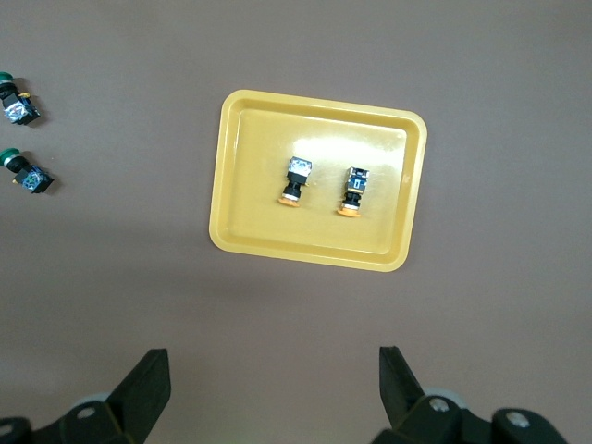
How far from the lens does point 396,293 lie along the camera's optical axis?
62.6 centimetres

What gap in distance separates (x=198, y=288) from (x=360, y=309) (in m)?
0.288

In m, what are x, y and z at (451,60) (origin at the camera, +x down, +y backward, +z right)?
(-0.268, -0.584, 0.253)

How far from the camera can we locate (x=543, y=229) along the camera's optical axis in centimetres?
60.9

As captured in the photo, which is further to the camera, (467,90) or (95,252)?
(95,252)

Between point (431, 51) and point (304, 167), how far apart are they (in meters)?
0.284

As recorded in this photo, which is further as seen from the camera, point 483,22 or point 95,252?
point 95,252

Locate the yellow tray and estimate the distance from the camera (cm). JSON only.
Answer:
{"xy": [250, 184], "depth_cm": 61.3}

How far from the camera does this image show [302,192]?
0.612 meters

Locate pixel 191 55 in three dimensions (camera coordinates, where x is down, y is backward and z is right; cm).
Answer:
(-27.9, -59.2, -17.7)

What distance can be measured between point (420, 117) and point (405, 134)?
0.119 ft

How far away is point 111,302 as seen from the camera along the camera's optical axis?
63.9cm

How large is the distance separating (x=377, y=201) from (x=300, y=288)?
0.202m

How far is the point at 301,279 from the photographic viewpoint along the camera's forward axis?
627mm

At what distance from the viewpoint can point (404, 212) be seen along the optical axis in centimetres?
59.3

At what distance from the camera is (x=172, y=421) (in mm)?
658

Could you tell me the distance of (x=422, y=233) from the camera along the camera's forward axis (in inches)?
24.21
